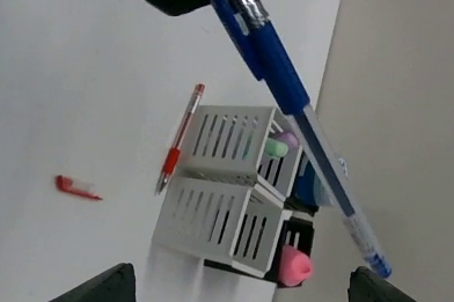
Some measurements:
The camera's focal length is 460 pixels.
**Question:** Judging from the image, how far is the red pen at [180, 140] from the small red cap at [77, 186]?
**Answer:** 0.139 m

**Question:** Please work out how wide the pink-capped tube is.
**Answer:** 0.040 m

**Question:** I want to know how far the thin blue pen at [301, 118] is from the containers at [226, 218].
**Answer:** 0.306 m

**Question:** I want to know how far the thin blue pen at [301, 118] is from the camera.
**Answer:** 0.150 m

**Question:** Which is nearer to the camera, would you say: the pink-capped tube or the small red cap?
**Answer:** the small red cap

